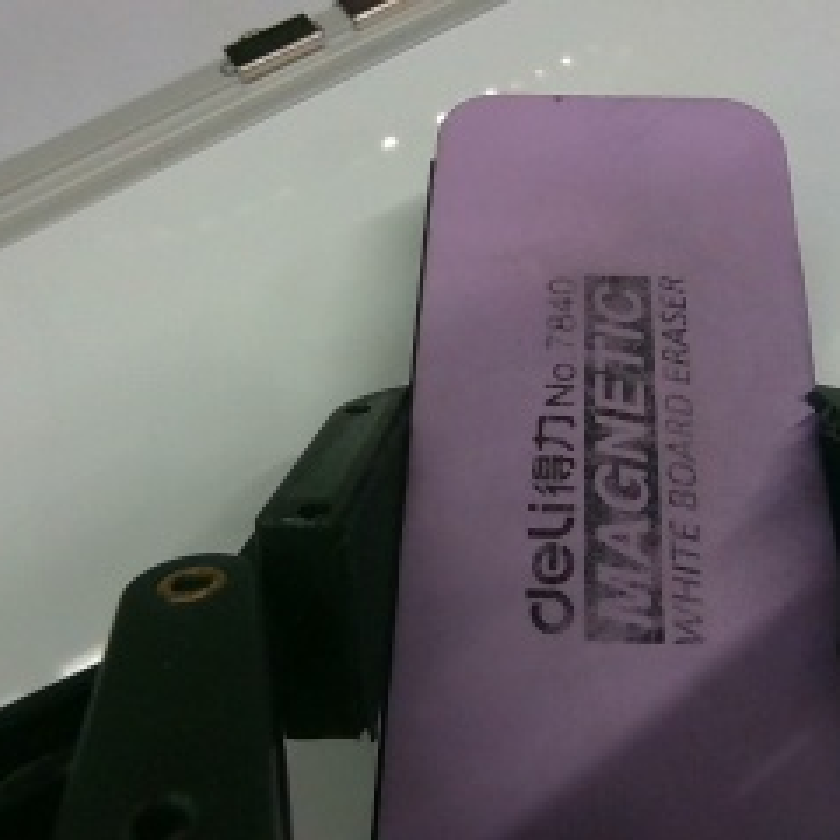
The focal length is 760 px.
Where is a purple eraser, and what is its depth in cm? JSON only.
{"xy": [621, 708], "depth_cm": 7.5}
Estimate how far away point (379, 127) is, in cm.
14.7
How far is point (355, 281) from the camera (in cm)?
13.4
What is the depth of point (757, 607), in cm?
7.9
